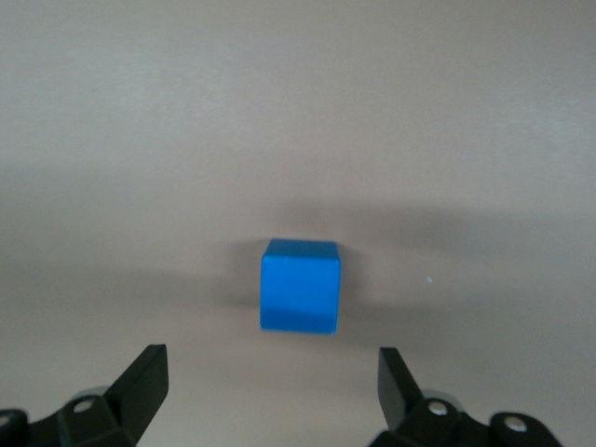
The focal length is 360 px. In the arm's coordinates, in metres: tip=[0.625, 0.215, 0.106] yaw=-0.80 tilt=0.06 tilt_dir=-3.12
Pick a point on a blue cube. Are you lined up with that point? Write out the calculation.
Blue cube: pixel (300, 298)
Where the gripper would land: (285, 305)
Offset right in the picture ≈ 0.008 m
Offset up in the picture ≈ 0.004 m
Picture right, in the arm's axes = (cos(yaw), sin(yaw)) = (cos(-0.80), sin(-0.80)) = (0.697, -0.717)
Picture up, in the arm's axes = (-sin(yaw), cos(yaw)) = (0.717, 0.697)
Move = offset right × picture right + offset up × picture up = 0.008 × (0.697, -0.717) + 0.004 × (0.717, 0.697) = (0.008, -0.003) m
Target = tip + move = (0.625, 0.215) + (0.008, -0.003) = (0.633, 0.212) m
Distance to move = √(0.008² + (-0.003)²) = 0.009 m
Lined up (within 0.02 m)? 0.009 < 0.02, so yes
